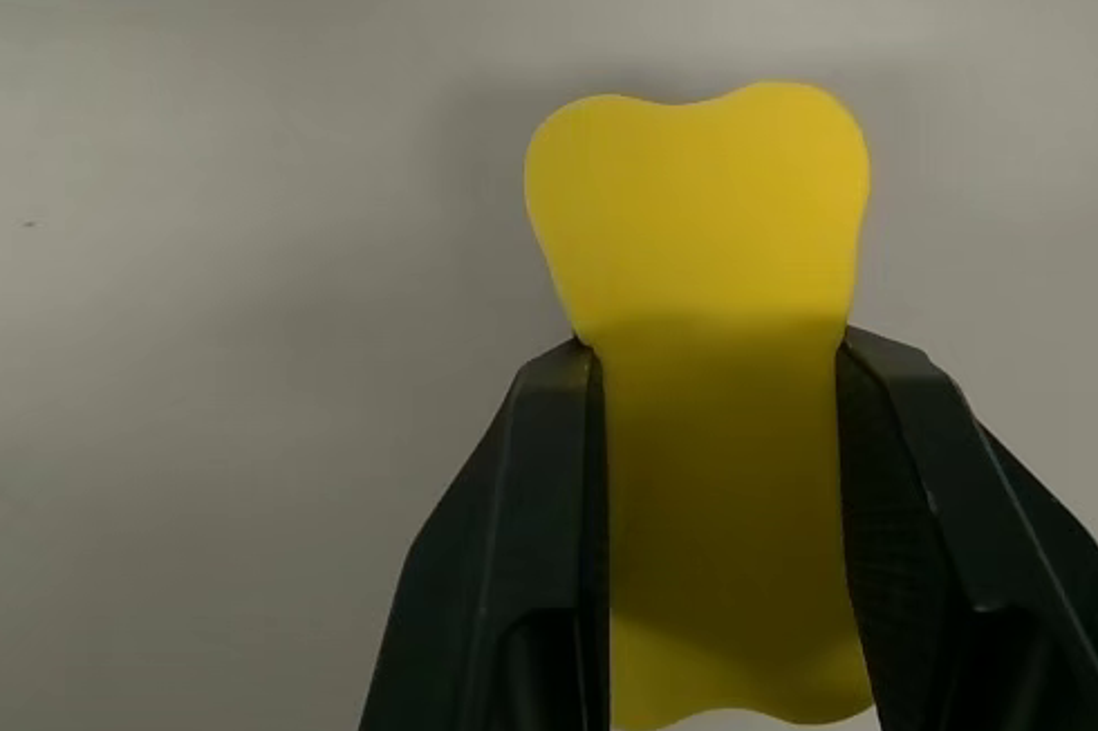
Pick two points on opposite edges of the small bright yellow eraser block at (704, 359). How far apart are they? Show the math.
Physical size ≈ 6.1 cm
Endpoints: (694, 104), (718, 707)
Size in the image = √((718 - 694)² + (707 - 104)²) = 603 px
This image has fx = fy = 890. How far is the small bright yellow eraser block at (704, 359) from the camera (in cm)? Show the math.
Depth = focal length × physical size / size in the image = 890 × 6.1 / 603 = 9.0 cm
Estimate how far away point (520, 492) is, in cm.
6.8
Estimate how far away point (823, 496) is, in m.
0.088
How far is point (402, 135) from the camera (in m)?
0.125
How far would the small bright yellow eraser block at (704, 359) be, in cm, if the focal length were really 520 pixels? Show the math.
Depth = focal length × physical size / size in the image = 520 × 6.1 / 603 = 5.3 cm
